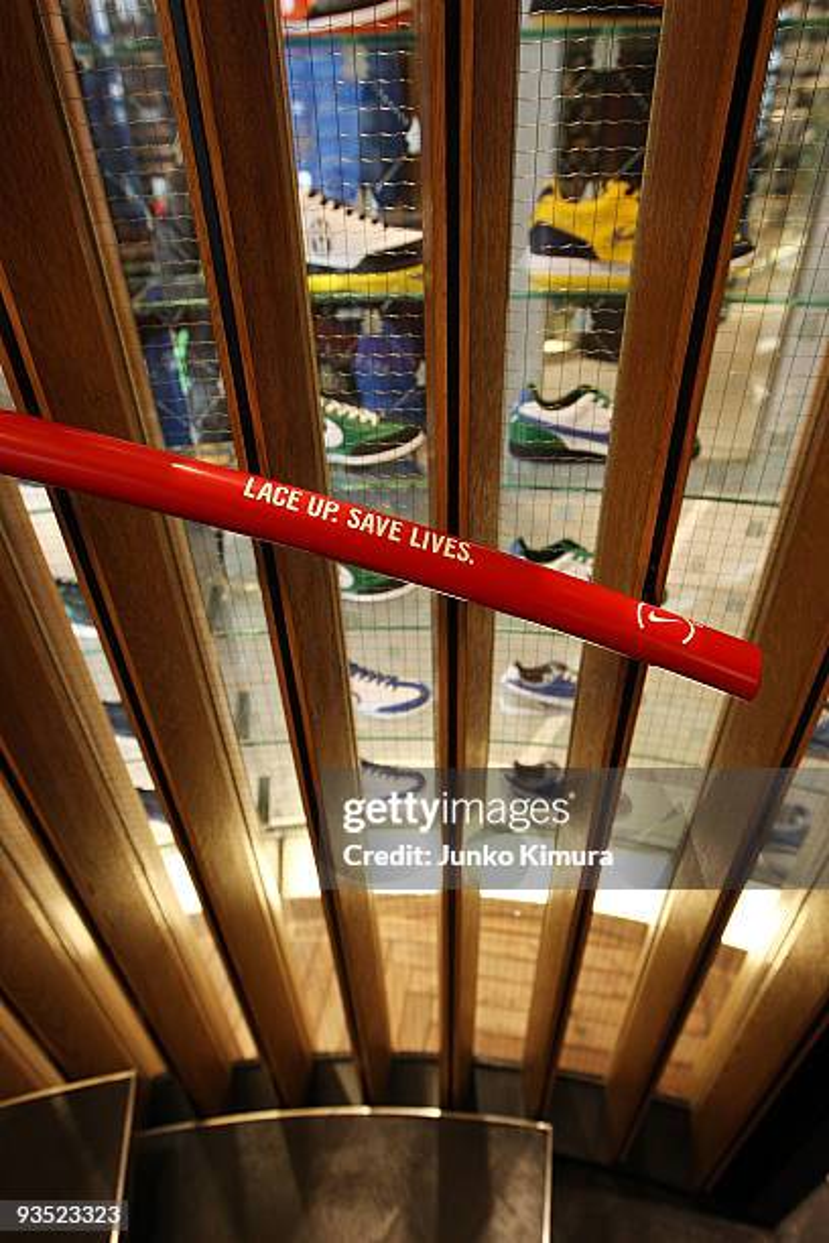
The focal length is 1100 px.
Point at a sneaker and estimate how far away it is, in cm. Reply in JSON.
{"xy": [592, 238], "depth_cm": 162.6}
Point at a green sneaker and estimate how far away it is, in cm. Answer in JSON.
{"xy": [364, 435], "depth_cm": 184.5}
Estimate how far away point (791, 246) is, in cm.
161.3
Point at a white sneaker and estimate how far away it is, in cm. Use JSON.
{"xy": [352, 238], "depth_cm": 165.2}
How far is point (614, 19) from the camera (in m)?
1.466
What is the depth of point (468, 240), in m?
1.541
